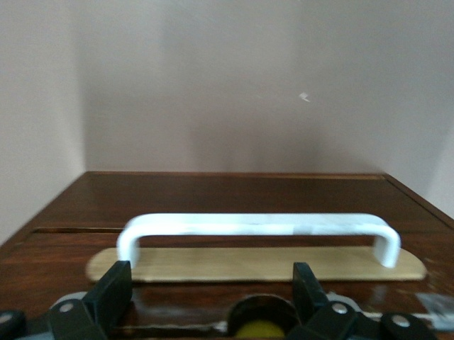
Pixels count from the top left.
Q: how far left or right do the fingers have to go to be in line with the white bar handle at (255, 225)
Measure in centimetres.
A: 2.5 centimetres to the right
